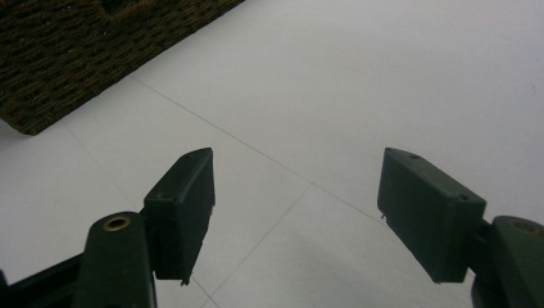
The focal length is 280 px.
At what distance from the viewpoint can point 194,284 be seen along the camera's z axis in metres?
0.161

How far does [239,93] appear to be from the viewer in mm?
271

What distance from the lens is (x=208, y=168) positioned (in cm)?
9.7

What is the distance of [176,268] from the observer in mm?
73

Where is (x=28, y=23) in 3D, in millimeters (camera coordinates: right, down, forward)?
(-228, -124, 262)

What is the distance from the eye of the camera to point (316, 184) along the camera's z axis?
18.6cm

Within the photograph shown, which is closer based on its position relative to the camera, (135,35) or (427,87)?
(427,87)

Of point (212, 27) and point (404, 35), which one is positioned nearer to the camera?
point (404, 35)

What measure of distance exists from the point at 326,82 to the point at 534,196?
0.537 ft

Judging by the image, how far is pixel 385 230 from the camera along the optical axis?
6.14 inches

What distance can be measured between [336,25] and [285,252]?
0.263 metres

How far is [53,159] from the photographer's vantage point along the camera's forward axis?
269 millimetres

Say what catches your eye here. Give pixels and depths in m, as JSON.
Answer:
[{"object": "basket", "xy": [77, 51], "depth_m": 0.302}]

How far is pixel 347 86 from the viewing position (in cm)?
24.2

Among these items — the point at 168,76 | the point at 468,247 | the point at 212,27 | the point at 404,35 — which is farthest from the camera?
the point at 212,27

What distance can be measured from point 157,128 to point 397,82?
219mm

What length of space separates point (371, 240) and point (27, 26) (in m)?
0.350

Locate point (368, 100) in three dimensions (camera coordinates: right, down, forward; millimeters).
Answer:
(80, -44, 226)
